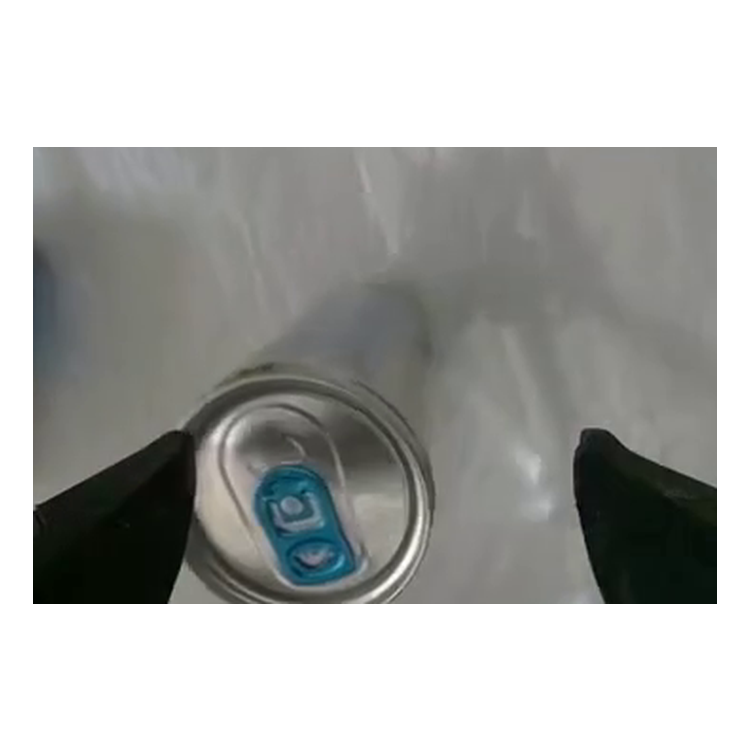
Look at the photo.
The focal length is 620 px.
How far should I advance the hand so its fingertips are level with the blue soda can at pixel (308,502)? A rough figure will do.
About 13mm.
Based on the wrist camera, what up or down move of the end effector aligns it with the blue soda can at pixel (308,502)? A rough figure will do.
Down by 17mm.
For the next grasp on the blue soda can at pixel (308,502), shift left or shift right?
Left.
